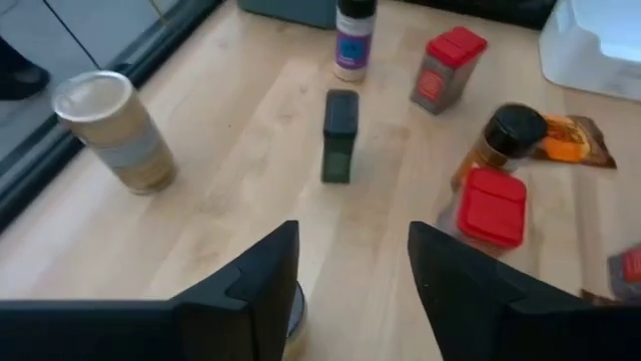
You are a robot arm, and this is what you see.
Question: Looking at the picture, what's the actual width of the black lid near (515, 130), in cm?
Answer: Around 4.7 cm

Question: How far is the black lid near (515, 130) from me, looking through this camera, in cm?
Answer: Around 25.9 cm

